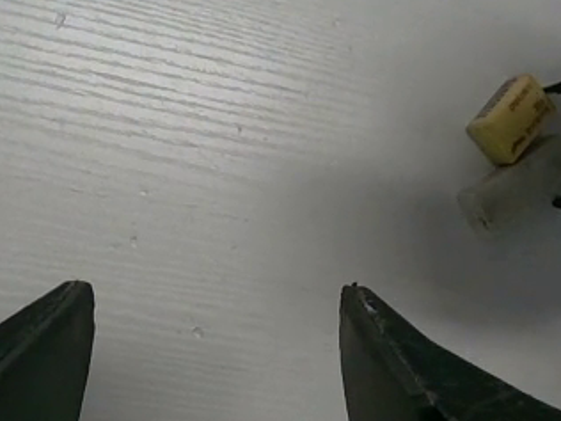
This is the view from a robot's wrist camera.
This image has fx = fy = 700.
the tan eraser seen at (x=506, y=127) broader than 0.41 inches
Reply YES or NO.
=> YES
